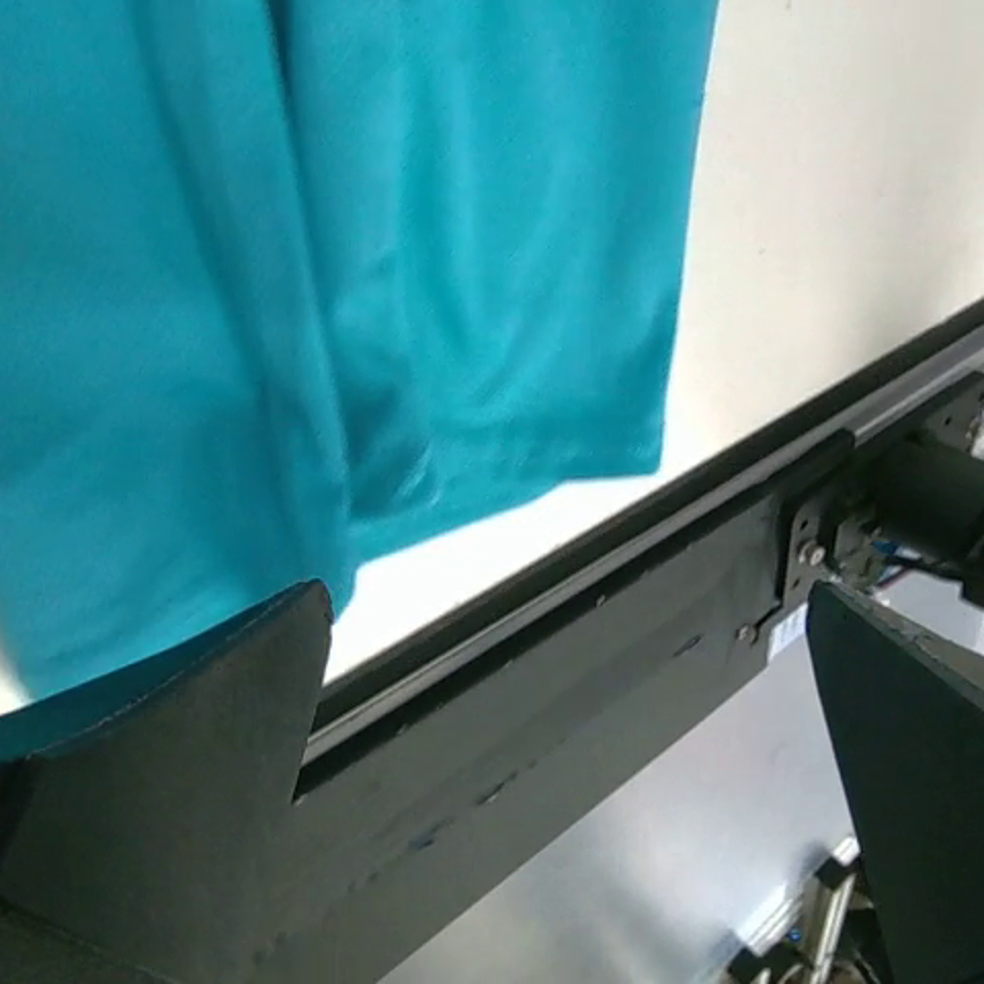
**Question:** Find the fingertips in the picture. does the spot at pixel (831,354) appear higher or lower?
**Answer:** Higher.

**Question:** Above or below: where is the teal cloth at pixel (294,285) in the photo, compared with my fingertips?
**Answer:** Above.

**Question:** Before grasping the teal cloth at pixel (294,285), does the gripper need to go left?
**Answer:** Yes.

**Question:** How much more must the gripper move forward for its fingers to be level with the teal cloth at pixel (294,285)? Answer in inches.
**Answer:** 2.9 in.

